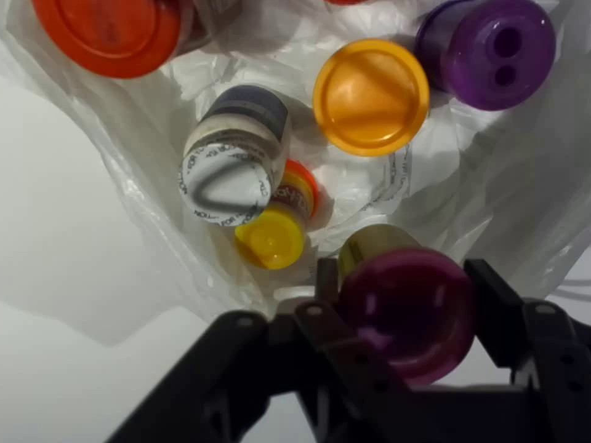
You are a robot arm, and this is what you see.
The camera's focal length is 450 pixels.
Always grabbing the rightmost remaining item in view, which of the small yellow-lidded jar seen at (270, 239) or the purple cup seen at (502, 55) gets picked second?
the small yellow-lidded jar
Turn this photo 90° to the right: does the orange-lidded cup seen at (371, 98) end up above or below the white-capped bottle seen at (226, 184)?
below
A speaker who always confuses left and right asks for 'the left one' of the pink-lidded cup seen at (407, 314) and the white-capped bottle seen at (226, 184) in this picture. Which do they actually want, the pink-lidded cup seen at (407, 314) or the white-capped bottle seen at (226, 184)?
the pink-lidded cup
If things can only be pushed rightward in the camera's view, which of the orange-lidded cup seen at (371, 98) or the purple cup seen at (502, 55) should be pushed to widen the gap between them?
the purple cup
